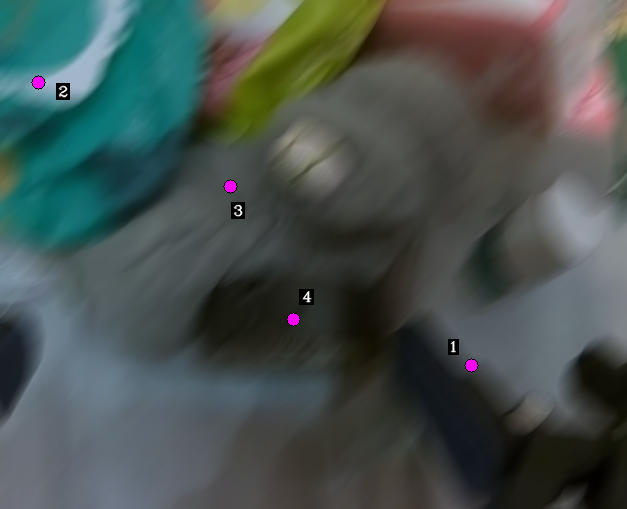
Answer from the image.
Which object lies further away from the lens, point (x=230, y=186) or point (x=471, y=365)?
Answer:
point (x=471, y=365)
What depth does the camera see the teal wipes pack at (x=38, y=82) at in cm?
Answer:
10.4 centimeters
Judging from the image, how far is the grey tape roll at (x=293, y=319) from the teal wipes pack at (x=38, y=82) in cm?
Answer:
10.1 centimeters
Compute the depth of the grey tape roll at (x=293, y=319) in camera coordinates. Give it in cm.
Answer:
11.4 centimeters
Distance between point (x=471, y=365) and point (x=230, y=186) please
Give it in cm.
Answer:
13.4 centimeters
